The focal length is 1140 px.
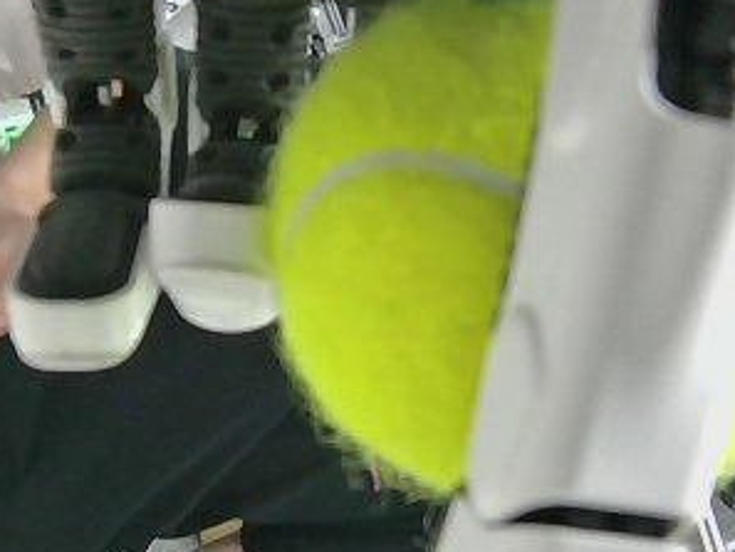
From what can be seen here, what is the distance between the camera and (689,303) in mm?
79

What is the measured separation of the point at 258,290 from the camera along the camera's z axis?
0.17m

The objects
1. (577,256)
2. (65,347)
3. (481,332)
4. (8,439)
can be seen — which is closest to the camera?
(577,256)

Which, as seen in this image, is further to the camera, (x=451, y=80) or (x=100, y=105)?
(x=100, y=105)

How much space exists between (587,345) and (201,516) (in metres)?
1.14

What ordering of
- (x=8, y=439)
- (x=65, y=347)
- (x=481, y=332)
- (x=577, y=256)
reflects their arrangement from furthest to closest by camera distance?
(x=8, y=439), (x=65, y=347), (x=481, y=332), (x=577, y=256)

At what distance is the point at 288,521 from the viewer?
1.20m

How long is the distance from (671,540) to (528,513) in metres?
0.01

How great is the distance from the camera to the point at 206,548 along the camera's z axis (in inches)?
48.85

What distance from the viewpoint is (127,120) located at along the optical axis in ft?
0.58

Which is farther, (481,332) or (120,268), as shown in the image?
(120,268)

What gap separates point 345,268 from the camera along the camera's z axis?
0.10 meters

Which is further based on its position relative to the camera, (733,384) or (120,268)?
(120,268)

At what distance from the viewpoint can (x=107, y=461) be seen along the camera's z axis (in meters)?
1.08

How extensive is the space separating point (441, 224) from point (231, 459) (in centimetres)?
105.1

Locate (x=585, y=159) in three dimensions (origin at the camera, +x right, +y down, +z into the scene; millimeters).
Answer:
(15, -8, 79)

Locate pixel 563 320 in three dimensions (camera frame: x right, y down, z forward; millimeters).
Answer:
(13, 3, 81)

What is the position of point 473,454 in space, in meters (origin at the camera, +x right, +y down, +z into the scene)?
(0.008, 0.014, 0.091)

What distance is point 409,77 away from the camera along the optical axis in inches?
3.92

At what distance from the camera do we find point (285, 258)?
0.368 ft
